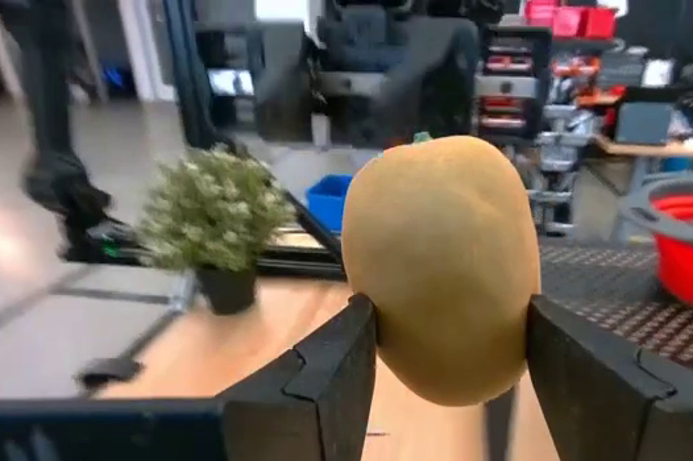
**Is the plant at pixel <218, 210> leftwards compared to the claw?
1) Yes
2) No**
1

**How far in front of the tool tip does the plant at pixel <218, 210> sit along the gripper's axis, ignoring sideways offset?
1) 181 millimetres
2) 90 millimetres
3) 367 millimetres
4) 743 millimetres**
3

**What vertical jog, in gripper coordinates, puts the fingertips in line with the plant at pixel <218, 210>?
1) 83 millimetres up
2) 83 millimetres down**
2

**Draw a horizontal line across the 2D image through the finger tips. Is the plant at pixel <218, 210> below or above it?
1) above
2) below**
1

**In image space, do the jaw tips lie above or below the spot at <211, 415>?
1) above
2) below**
1

